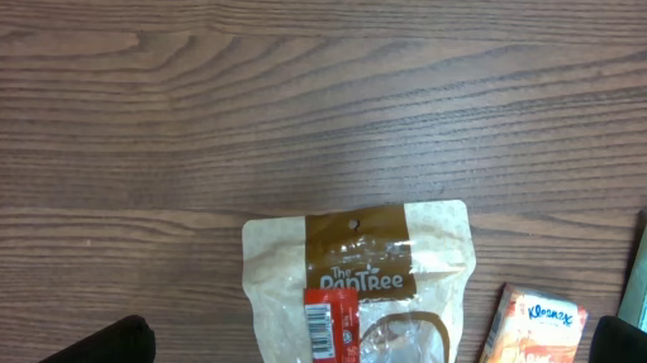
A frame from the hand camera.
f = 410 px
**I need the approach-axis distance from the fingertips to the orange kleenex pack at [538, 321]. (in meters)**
~0.130m

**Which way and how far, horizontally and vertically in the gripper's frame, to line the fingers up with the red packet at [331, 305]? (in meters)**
left: 0.020m / down: 0.100m

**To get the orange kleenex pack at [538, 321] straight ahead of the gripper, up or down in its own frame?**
down

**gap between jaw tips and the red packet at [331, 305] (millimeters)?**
~163mm

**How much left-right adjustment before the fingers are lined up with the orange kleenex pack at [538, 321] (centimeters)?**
right: 11.3cm

